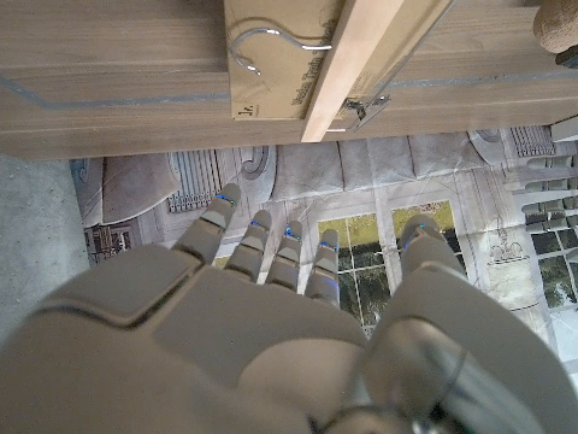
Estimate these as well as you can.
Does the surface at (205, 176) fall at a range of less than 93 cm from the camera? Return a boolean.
true
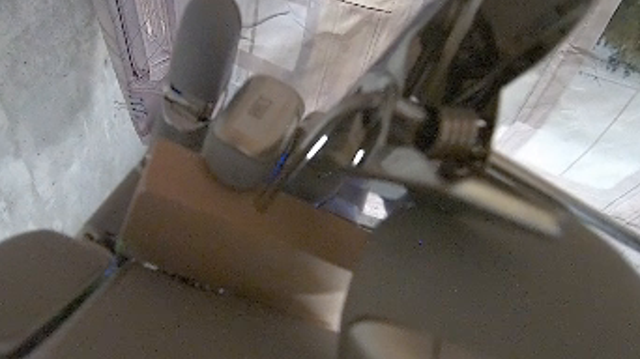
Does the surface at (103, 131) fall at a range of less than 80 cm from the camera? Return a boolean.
false
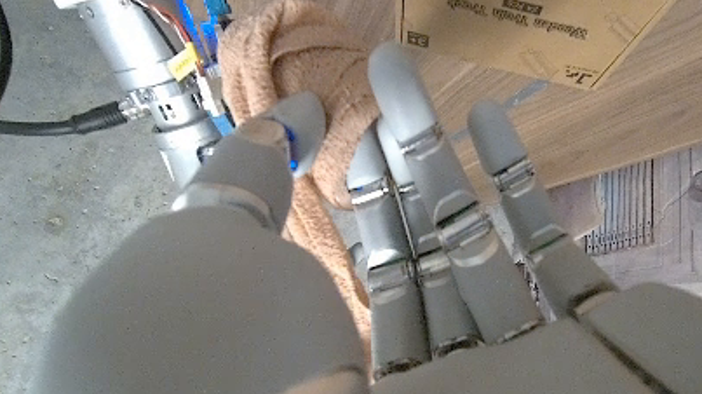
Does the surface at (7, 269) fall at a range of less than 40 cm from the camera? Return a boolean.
false
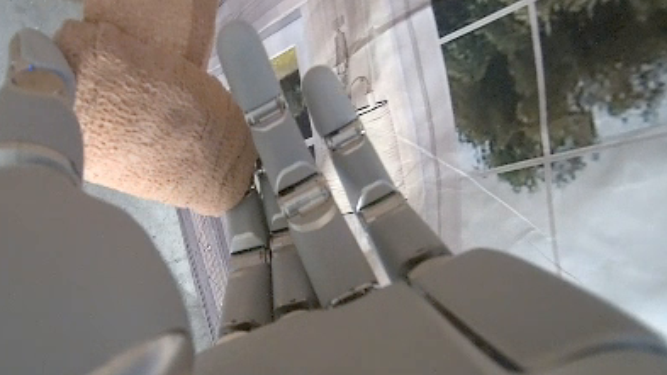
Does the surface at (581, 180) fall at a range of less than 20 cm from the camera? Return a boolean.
false
